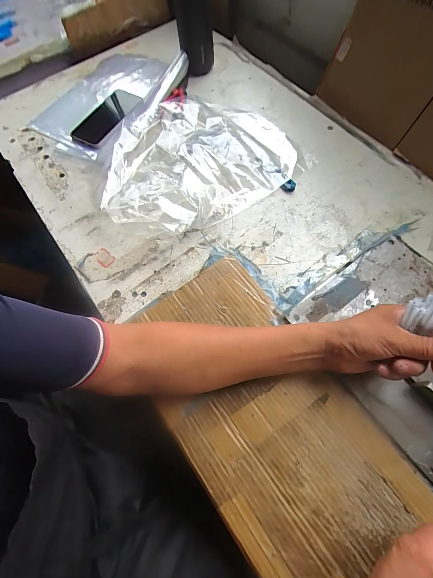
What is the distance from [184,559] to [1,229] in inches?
51.09

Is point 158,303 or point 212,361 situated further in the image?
point 158,303

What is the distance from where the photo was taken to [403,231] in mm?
445

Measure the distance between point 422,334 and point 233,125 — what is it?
498 millimetres

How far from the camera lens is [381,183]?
49.1 centimetres

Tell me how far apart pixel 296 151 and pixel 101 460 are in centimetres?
60.6

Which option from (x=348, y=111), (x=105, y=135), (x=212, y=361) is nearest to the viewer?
(x=212, y=361)

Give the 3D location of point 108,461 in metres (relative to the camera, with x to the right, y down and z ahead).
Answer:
(-0.149, 0.238, 0.372)

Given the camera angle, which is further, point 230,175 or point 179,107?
point 179,107

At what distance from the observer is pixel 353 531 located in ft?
0.98

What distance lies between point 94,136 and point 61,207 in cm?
17.3

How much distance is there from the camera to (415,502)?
1.002 feet

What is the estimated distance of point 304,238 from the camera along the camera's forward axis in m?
0.45

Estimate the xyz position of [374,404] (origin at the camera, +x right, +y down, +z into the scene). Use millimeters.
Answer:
(201, 147, 342)

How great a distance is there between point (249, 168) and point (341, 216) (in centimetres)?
18.9

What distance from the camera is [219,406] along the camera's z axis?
1.164 feet

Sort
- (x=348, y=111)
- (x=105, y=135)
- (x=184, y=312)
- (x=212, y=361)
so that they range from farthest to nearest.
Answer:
(x=348, y=111), (x=105, y=135), (x=184, y=312), (x=212, y=361)

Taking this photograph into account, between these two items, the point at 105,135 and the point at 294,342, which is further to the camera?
the point at 105,135

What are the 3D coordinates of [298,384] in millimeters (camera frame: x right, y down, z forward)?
(108, 126, 357)

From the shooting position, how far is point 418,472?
31.3 cm

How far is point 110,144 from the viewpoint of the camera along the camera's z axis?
0.53 meters

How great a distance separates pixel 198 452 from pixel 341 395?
0.20m

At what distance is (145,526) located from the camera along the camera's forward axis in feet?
1.19
